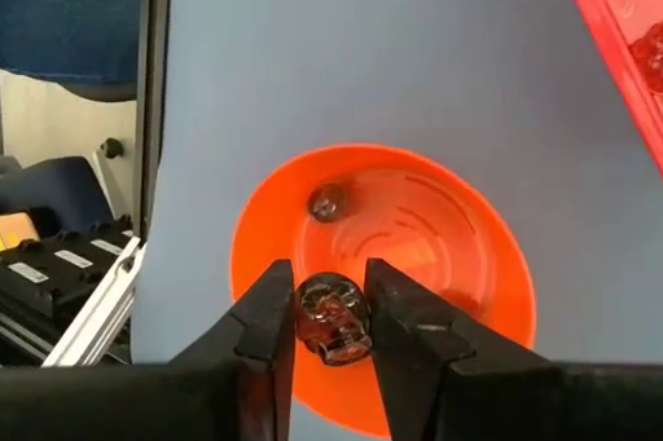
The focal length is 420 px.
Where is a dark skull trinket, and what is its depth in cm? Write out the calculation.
Position in the image: (330, 317)
Edge pixels: (328, 274), (336, 366)
Apparent size = sqrt((336 - 328)**2 + (366 - 274)**2) = 92 px
True size ~ 2.1 cm
Distance = focal length * true size / apparent size = 420 * 2.1 / 92 = 9.6 cm
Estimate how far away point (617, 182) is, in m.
0.151
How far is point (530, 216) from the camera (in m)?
0.166
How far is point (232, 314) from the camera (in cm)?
7.4
